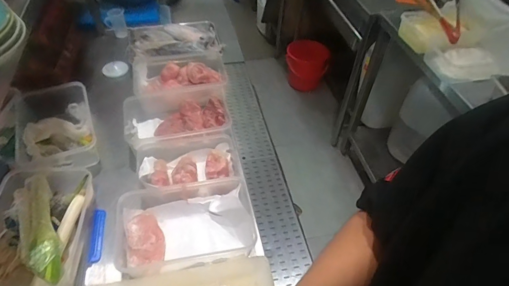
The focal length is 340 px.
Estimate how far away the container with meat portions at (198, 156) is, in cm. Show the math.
Endpoints: (137, 165), (238, 154)
Actual size ≈ 23.4 cm
Apparent size = √((238 − 137)² + (165 − 154)²) = 102 px
Distance from the camera = focal length × actual size ÷ apparent size = 340 × 23.4 ÷ 102 = 78.0 cm
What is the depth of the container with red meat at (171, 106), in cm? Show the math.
Endpoints: (123, 124), (225, 105)
Actual size ≈ 27.1 cm
Apparent size = √((225 − 123)² + (124 − 105)²) = 104 px
Distance from the camera = focal length × actual size ÷ apparent size = 340 × 27.1 ÷ 104 = 88.6 cm
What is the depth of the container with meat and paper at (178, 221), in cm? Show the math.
Endpoints: (115, 237), (253, 213)
Actual size ≈ 28.1 cm
Apparent size = √((253 − 115)² + (237 − 213)²) = 140 px
Distance from the camera = focal length × actual size ÷ apparent size = 340 × 28.1 ÷ 140 = 68.2 cm
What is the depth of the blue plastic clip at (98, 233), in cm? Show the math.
Endpoints: (99, 209), (93, 263)
Actual size ≈ 11.3 cm
Apparent size = √((99 − 93)² + (263 − 209)²) = 54 px
Distance from the camera = focal length × actual size ÷ apparent size = 340 × 11.3 ÷ 54 = 71.1 cm
